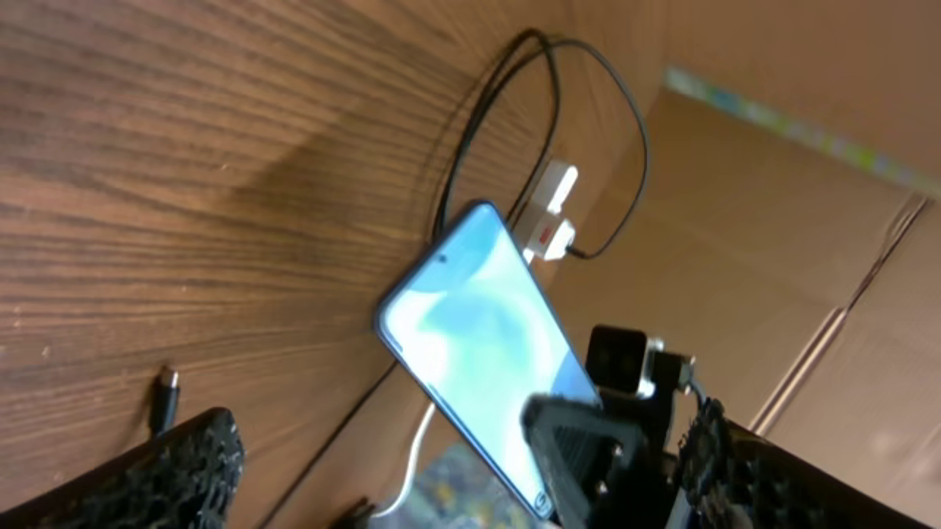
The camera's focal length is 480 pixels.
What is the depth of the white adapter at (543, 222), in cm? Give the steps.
Real size ≈ 10.7 cm
Opposite edges: (542, 260), (547, 164)
Size in the image = sqrt((547 - 542)^2 + (260 - 164)^2) = 96 px
Distance from the camera = focal length * real size / size in the image = 480 * 10.7 / 96 = 53.5 cm
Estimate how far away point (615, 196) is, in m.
0.897
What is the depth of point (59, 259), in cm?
15.2
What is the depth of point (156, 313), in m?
0.194
